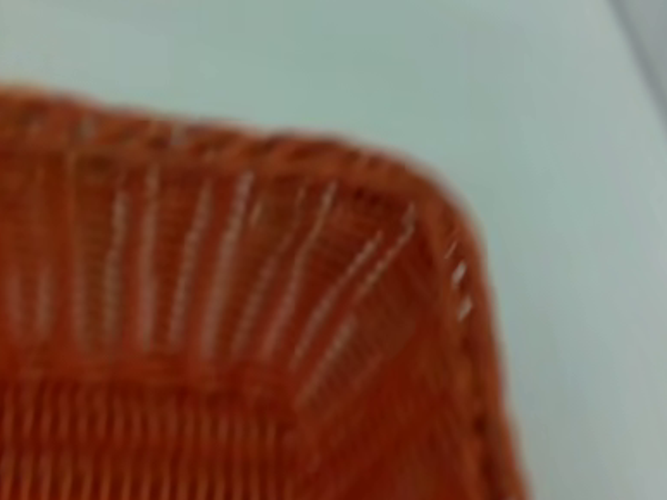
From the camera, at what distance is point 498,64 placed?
53.1 cm

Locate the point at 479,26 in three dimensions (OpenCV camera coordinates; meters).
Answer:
(0.077, -0.118, 0.549)

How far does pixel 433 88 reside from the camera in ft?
1.666

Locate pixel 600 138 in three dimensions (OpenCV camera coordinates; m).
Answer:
(0.129, -0.054, 0.508)

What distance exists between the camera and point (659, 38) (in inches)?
20.69

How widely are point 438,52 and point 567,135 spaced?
78 millimetres

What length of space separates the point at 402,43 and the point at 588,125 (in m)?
0.100

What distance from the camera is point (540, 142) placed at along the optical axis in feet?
1.636

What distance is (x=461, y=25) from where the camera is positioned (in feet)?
1.789

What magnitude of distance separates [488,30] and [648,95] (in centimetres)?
8.8

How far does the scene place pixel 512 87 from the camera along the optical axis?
52.1 centimetres

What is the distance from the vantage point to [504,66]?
531 millimetres

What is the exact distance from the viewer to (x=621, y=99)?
0.532m

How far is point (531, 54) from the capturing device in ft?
1.779

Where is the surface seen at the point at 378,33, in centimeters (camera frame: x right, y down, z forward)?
(2.3, -11.0, 52.6)
